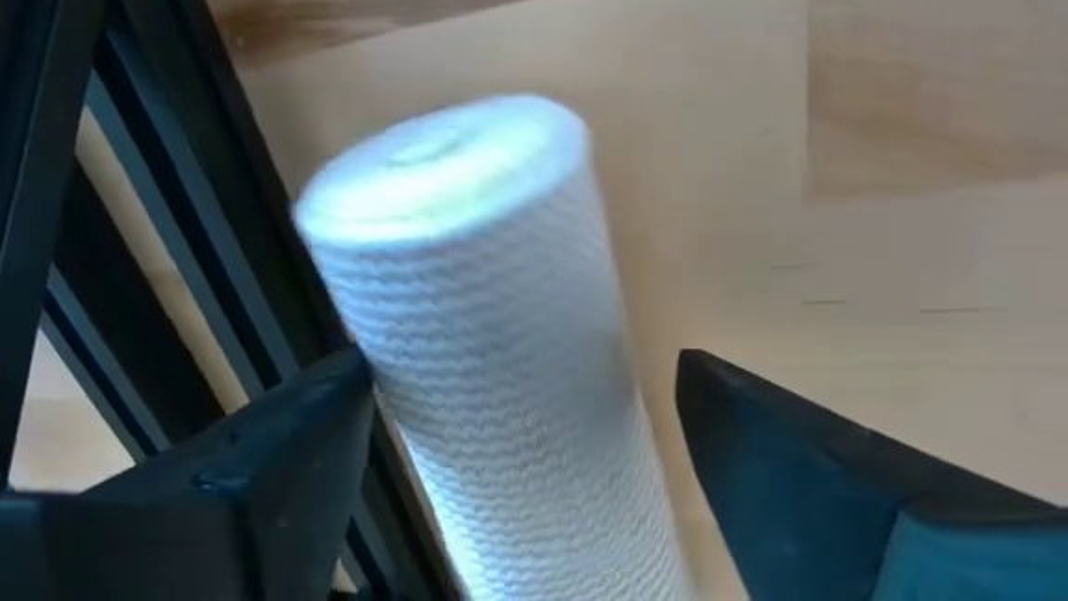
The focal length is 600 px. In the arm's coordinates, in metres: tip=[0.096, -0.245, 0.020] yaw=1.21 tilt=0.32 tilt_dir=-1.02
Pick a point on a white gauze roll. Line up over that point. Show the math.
White gauze roll: at (484, 331)
Going straight down, the gripper lands at: (534, 377)
Gap right in the image ~ -0.007 m
Gap up in the image ~ 0.023 m
Image right, in the arm's axes = (cos(yaw), sin(yaw)) = (cos(1.21), sin(1.21)) = (0.353, 0.936)
Image up, in the arm's axes = (-sin(yaw), cos(yaw)) = (-0.936, 0.353)
Move = gap right * image right + gap up * image up = -0.007 * (0.353, 0.936) + 0.023 * (-0.936, 0.353) = (-0.024, 0.002) m
Target = tip + move = (0.096, -0.245) + (-0.024, 0.002) = (0.072, -0.243) m
Length of the move = sqrt((-0.024)**2 + 0.002**2) = 0.024 m
Lined up to begin with (within 0.02 m)? 0.024 >= 0.02, so no
